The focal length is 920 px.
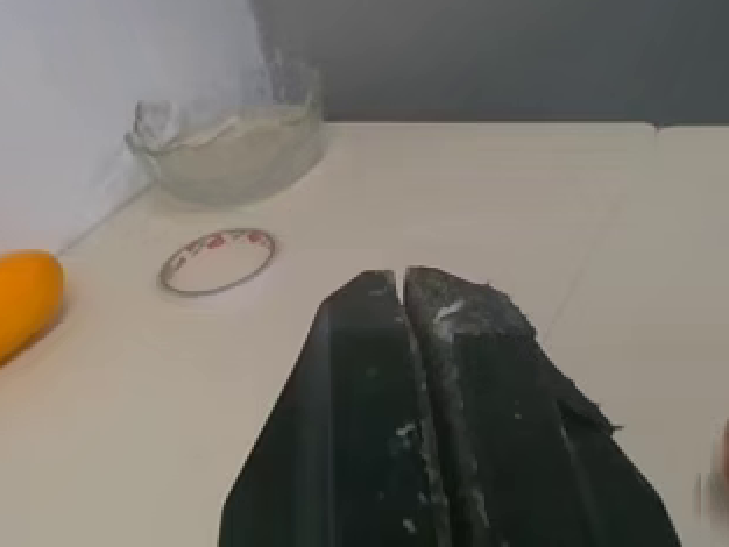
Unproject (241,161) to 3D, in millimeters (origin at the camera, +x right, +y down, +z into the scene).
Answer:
(-99, -92, 742)

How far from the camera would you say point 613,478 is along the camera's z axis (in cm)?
6.8

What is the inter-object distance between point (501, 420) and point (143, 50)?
802 millimetres

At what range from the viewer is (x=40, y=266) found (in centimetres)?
64.9

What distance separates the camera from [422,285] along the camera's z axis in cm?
8.8

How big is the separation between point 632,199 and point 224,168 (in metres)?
0.318

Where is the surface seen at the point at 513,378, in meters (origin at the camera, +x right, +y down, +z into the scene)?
(0.012, 0.008, 0.073)

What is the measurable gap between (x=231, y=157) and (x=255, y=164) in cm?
2.0

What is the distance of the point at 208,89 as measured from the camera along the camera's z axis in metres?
0.896

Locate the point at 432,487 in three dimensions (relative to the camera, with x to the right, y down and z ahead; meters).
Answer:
(0.005, 0.015, 0.065)

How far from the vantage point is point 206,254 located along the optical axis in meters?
0.686

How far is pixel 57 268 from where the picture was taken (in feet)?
2.175

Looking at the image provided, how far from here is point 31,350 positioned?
62.8cm

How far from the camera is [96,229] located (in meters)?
0.776

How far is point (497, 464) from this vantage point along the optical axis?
6.5cm
